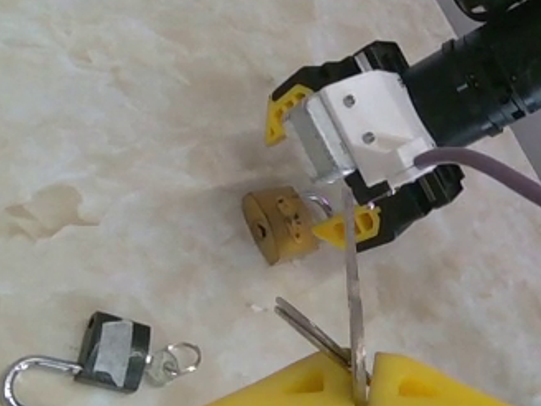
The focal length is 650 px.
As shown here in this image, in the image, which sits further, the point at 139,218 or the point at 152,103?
the point at 152,103

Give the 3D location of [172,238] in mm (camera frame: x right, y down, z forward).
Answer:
(-55, 19, 384)

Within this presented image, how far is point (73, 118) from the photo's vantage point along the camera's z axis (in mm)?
381

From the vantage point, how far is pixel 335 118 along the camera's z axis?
303mm

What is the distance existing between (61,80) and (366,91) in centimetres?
18.3

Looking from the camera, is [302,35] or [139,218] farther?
[302,35]

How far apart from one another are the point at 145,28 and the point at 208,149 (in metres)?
0.097

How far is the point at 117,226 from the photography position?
14.40 inches

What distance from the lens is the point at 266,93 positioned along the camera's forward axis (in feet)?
1.639

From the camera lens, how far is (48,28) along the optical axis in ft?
1.310

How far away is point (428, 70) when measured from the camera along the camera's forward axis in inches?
13.56

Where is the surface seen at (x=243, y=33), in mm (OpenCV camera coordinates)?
(-21, -135, 516)

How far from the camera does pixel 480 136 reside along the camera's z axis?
0.346m

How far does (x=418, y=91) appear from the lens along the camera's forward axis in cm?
34.4

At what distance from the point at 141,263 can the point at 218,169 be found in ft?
0.309

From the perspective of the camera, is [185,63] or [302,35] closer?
[185,63]

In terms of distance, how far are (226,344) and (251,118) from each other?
173 millimetres

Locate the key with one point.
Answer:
(353,287)
